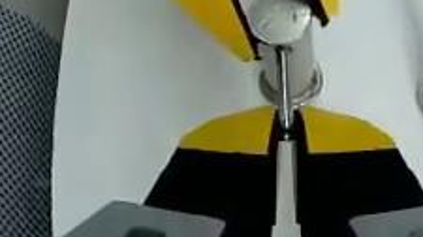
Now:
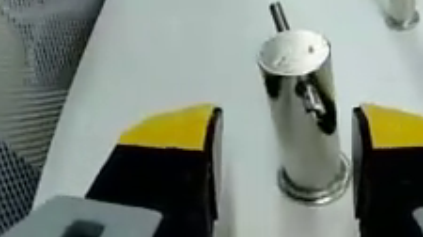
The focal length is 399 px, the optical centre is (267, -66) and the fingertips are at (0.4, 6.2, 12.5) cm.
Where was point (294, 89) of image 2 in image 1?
[273, 52]
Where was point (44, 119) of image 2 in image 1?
out of view
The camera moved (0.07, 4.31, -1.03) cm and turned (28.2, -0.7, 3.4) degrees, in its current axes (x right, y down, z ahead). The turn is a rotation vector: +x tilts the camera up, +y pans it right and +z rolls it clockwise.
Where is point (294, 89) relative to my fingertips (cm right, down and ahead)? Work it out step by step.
Same point in image 1: (273, 52)
Lens distortion: large, but it has little effect on this depth
With the camera's turn undone = (273, 52) rotated by (-28.2, 0.7, -3.4) degrees = (298, 327)
Parallax in y = 327 - 89 = 238 px
Pixels from centre = 327 - (-66) = 393 px
Depth = (focal length * move down - pixels from centre * move ahead) / parallax = (399 * 4.31 - 393 * (-1.03)) / 238 = (1719.69 - (-404.79)) / 238 = 2124.48 / 238 = 8.9 cm
Right of the camera: about 0.7 cm
Down from the camera: about 3.7 cm
Offset = (right, down, depth) - fingertips = (0.7, 3.7, 8.9) - (0.4, 6.2, 12.5) = (0.3, -2.5, -3.6) cm
Between the fingers? no
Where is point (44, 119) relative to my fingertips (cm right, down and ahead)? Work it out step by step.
Same point in image 1: out of view, so can't triangulate
Depth by eye: about 19.2 cm
Right of the camera: about -13.3 cm
Down from the camera: about 11.0 cm
Offset = (right, down, depth) - fingertips = (-13.3, 11.0, 19.2) - (0.4, 6.2, 12.5) = (-13.7, 4.8, 6.7) cm
Between the fingers? no
